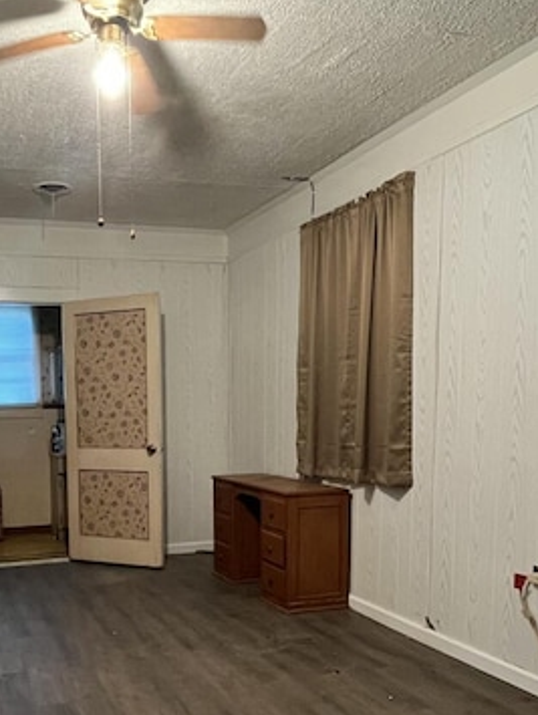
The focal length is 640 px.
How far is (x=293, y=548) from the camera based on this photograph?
3.62 metres

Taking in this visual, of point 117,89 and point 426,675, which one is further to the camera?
point 426,675

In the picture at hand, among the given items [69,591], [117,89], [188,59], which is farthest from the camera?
[69,591]

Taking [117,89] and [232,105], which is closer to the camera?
[117,89]

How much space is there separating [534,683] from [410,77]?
257 cm

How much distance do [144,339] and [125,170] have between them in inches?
44.6

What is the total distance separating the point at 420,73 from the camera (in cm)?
318

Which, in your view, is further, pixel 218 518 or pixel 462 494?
pixel 218 518

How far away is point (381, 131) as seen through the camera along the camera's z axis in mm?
3774

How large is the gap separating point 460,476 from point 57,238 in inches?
130

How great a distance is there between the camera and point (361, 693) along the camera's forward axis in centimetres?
255

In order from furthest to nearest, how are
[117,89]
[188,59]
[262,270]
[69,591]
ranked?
[262,270]
[69,591]
[188,59]
[117,89]

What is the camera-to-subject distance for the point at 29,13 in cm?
235

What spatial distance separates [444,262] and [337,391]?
93 cm

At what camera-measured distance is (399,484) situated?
3.43 m

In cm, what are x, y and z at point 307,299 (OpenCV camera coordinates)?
(17, -30, 421)

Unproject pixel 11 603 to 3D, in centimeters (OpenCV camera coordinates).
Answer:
(-155, 149, 345)

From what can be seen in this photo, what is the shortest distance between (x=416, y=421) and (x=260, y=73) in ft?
5.68

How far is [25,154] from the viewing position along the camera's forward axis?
355cm

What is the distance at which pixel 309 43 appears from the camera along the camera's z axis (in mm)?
2775

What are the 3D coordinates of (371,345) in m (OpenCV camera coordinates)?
(0.49, -0.01, 3.65)

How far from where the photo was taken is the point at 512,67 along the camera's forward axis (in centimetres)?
310

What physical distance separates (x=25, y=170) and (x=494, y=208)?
8.07 feet
